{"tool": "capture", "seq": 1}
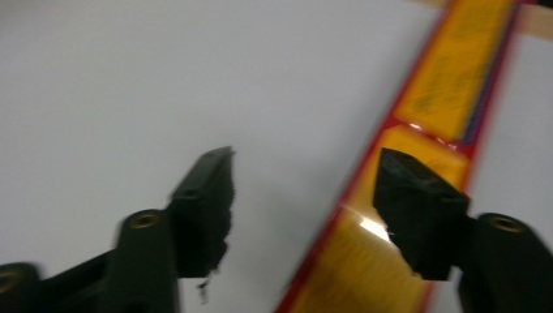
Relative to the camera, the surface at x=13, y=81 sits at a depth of 246 mm.
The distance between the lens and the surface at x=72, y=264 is 171 mm.
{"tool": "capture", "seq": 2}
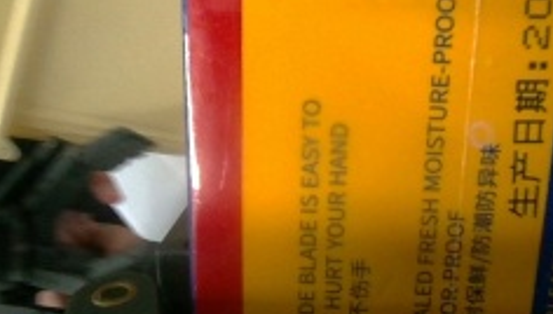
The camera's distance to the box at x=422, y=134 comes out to 64 mm.
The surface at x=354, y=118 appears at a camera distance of 65 mm.
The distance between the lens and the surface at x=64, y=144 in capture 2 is 323 mm.
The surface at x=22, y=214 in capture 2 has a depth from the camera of 313 mm.
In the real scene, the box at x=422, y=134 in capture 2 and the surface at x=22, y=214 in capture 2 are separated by 302 mm, point to point.
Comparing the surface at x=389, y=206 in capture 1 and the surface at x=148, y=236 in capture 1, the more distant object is the surface at x=389, y=206 in capture 1.
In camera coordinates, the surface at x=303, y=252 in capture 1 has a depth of 174 mm.
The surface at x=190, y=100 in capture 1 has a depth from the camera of 235 mm.
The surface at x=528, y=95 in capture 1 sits 236 mm from the camera.
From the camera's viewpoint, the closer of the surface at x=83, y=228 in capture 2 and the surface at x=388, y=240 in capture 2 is the surface at x=388, y=240 in capture 2.
